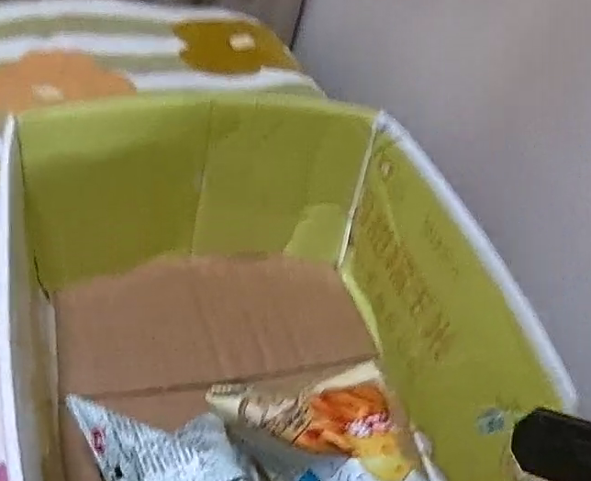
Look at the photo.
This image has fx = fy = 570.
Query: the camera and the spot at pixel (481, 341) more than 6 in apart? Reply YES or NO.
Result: YES
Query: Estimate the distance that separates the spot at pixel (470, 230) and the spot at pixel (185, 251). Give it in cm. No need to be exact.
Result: 20 cm
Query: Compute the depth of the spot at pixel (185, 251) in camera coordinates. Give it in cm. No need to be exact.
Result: 40 cm
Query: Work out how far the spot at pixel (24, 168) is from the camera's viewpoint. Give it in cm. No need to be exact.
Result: 29 cm
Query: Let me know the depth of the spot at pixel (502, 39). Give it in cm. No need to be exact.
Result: 87 cm
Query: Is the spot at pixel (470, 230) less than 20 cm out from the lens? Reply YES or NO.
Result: NO
